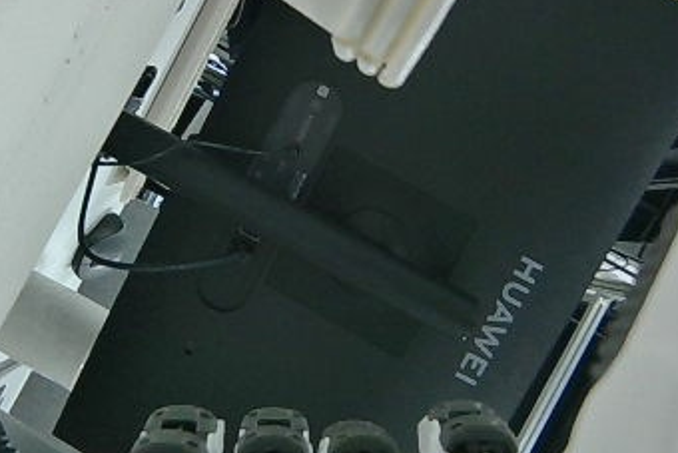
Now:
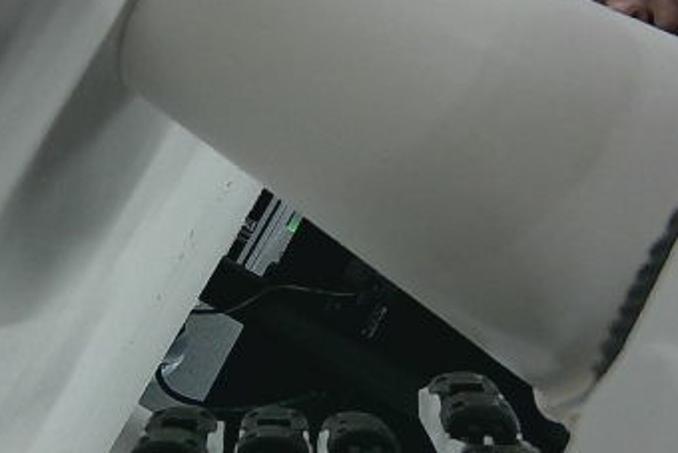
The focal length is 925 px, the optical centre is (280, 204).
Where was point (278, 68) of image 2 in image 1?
out of view
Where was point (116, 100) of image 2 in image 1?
out of view
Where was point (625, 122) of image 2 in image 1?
out of view
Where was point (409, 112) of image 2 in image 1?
out of view
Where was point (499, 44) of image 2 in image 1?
out of view
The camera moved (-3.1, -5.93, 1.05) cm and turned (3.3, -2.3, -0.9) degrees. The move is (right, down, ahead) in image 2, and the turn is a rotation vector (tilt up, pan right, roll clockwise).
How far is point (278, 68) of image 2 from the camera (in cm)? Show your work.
In image 1: out of view, so can't triangulate
Depth by eye ~ 14.8 cm
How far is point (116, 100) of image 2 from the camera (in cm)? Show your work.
In image 1: out of view, so can't triangulate
Depth by eye ~ 19.0 cm
